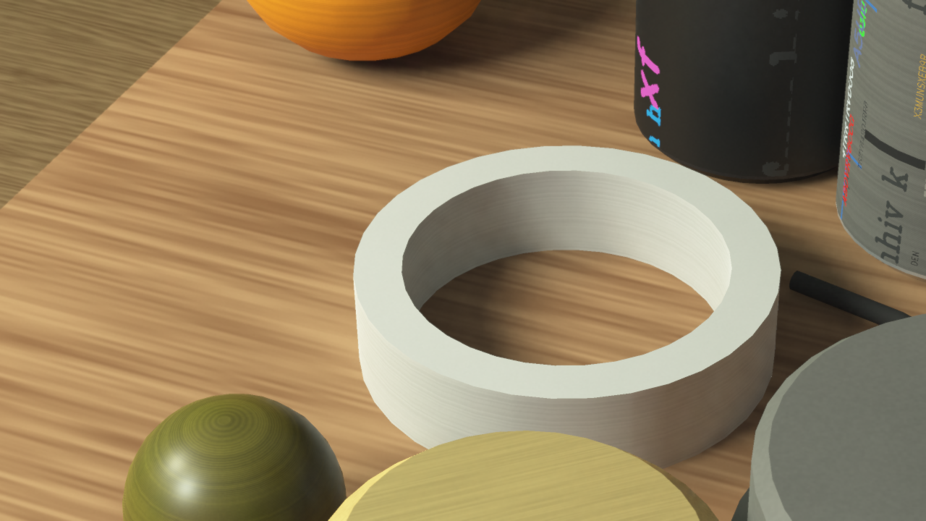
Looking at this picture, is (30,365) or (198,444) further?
(30,365)

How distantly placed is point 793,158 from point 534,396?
0.13 meters

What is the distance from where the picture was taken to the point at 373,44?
585mm

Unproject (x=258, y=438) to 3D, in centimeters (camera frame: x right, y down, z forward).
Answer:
(-4.0, 3.5, 41.3)

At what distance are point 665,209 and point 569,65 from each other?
10.3 centimetres

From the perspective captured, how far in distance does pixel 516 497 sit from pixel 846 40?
11.57 inches

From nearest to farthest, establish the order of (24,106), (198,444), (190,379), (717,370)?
(198,444)
(717,370)
(190,379)
(24,106)

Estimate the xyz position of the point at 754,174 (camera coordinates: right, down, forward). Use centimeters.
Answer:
(7.5, -2.2, 54.9)

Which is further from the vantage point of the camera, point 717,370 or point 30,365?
point 30,365

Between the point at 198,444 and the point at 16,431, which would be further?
the point at 16,431

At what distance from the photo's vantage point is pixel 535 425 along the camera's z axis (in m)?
0.46

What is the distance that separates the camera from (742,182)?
0.56 meters

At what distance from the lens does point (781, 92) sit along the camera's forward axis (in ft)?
1.75

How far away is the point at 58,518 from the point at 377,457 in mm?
71

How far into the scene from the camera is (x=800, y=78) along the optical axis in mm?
533

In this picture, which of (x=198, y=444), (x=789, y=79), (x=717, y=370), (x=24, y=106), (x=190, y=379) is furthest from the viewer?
(x=24, y=106)

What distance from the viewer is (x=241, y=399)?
0.42 m

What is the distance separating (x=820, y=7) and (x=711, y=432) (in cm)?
11.7

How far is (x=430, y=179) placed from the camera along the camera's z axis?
1.703 ft

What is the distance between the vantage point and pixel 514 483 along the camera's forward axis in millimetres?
266

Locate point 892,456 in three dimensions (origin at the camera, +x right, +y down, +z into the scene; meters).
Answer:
(0.053, 0.024, 0.263)

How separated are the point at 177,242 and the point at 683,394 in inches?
5.94

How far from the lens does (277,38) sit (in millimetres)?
624
